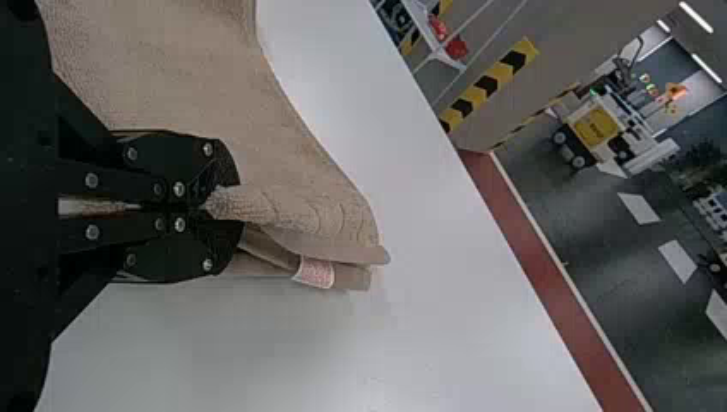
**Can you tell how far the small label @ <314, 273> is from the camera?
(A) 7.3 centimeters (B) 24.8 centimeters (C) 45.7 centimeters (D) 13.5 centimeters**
(B)

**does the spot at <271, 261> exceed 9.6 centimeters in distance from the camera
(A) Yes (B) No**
(A)

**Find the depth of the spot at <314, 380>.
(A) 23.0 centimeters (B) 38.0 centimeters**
(A)

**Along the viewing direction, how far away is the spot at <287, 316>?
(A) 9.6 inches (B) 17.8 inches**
(A)

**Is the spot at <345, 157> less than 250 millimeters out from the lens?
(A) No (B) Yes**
(A)

